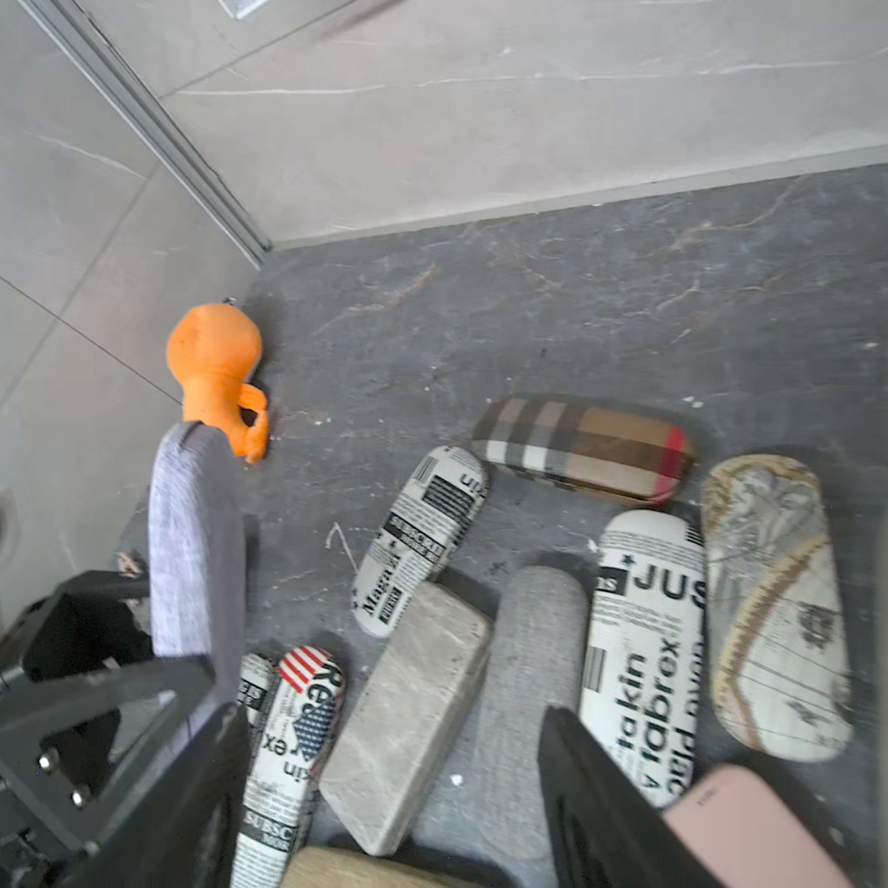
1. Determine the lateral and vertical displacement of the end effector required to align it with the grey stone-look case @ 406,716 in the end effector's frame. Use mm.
3 to the right, 222 down
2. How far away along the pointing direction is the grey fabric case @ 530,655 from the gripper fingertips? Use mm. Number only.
168
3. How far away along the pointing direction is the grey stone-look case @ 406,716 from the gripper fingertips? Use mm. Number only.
166
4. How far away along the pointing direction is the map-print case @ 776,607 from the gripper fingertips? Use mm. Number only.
141
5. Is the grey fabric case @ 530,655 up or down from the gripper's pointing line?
down
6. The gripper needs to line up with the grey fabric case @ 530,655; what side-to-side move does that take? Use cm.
8.2 to the right
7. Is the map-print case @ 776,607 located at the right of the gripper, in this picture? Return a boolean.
true
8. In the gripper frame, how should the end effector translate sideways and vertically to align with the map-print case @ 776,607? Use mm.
201 to the right, 105 down
